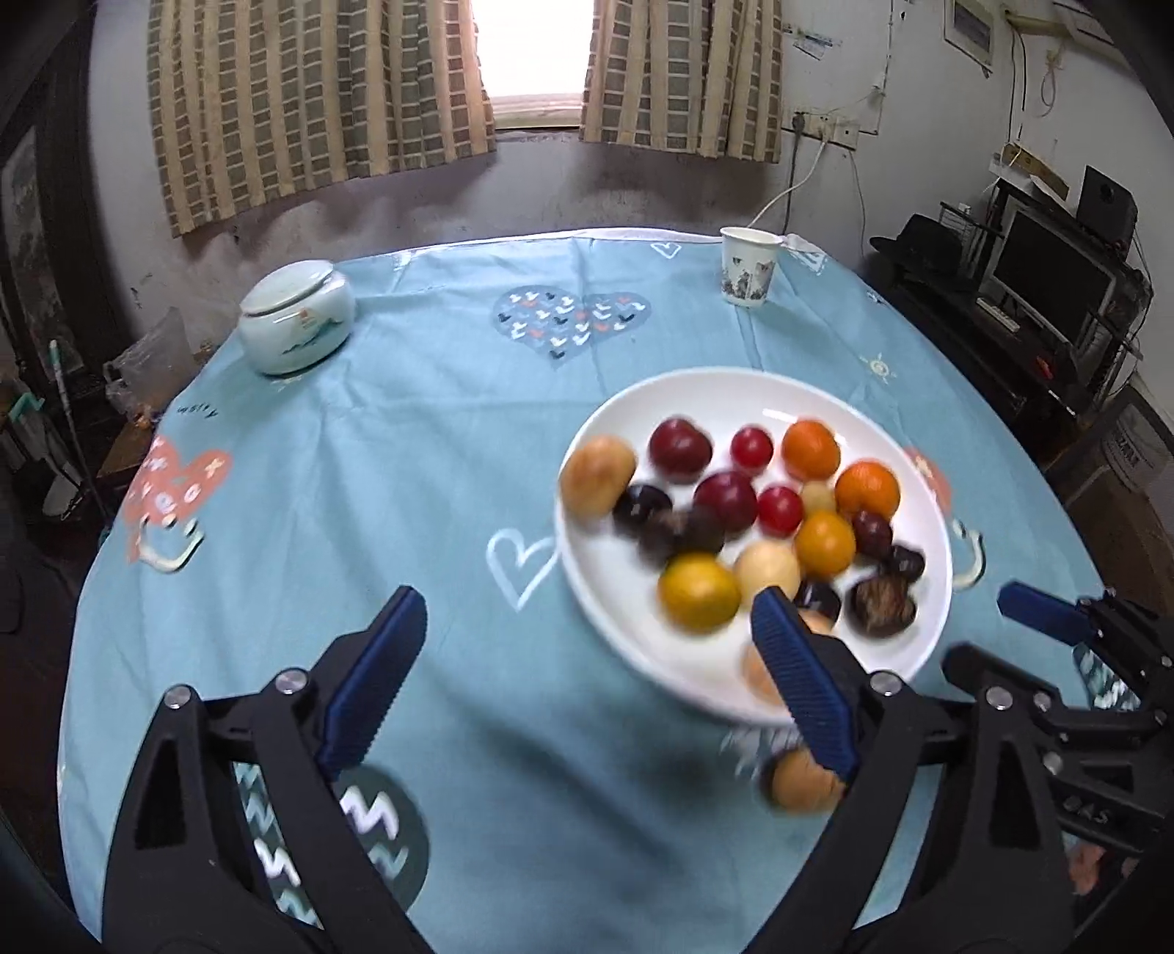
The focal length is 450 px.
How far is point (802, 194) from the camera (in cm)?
95.9
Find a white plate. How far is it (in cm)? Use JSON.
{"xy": [613, 584], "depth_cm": 23.2}
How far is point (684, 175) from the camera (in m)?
0.932
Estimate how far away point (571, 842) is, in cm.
15.0
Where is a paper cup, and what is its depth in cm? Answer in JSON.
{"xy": [748, 249], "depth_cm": 42.5}
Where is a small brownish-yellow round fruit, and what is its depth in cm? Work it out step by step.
Pixel: (593, 478)
Edges: (570, 514), (619, 439)
Apparent span = sqrt((619 - 570)^2 + (514 - 439)^2) = 90 px
Actual span: about 4.5 cm
Distance = focal length * actual span / apparent span = 450 * 4.5 / 90 = 22.5 cm
